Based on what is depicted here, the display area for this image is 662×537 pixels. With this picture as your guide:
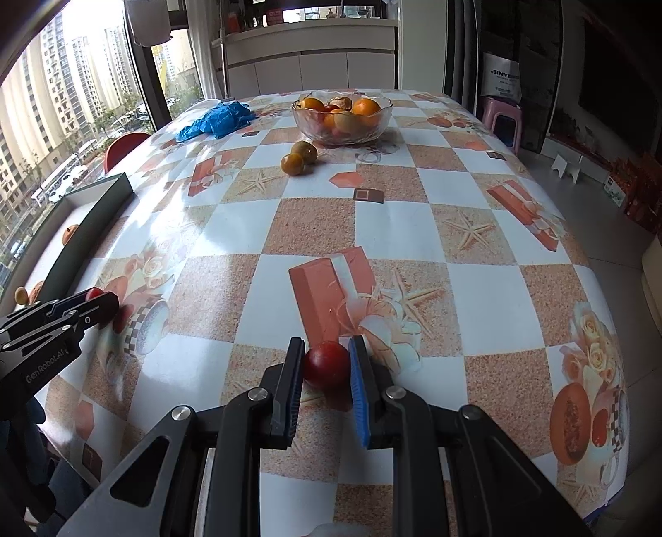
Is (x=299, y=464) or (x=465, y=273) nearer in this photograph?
(x=299, y=464)

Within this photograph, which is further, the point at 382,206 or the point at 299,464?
the point at 382,206

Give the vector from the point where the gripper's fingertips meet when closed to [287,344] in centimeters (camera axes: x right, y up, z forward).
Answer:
(-2.1, 0.3, 0.3)

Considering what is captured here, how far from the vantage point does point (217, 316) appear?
0.145 m

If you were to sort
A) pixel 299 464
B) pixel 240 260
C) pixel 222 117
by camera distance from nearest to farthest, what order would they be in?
1. pixel 299 464
2. pixel 240 260
3. pixel 222 117

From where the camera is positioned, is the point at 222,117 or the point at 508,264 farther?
the point at 222,117

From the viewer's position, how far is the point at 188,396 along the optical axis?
0.115m

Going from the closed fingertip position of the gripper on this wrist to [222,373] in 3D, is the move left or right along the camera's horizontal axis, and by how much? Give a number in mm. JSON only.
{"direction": "left", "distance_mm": 57}

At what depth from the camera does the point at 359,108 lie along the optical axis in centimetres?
23.8

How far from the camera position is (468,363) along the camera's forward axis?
117mm

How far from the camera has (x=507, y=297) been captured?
0.136 m

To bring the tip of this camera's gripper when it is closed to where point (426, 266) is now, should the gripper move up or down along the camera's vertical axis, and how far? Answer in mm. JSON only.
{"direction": "up", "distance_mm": 47}

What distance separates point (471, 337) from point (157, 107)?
161.8cm

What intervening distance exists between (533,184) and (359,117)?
21.8cm

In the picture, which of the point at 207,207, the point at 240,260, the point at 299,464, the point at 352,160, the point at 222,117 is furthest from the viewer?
the point at 222,117

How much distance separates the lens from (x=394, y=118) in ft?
1.110

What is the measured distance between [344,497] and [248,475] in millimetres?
71

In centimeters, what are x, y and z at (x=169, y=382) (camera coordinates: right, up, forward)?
(-9.0, -5.9, 12.0)

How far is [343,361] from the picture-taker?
10.8 centimetres

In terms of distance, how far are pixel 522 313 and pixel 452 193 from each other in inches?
5.05

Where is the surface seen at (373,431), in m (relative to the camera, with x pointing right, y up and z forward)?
(0.014, -0.042, 0.062)

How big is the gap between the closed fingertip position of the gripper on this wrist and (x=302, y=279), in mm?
50

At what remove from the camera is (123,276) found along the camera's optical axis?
0.576 feet

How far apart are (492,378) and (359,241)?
0.124 metres

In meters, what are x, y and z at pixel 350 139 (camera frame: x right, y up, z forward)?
(0.029, 0.162, 0.256)

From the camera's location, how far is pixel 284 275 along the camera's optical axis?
0.161 m

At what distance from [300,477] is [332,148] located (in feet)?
1.008
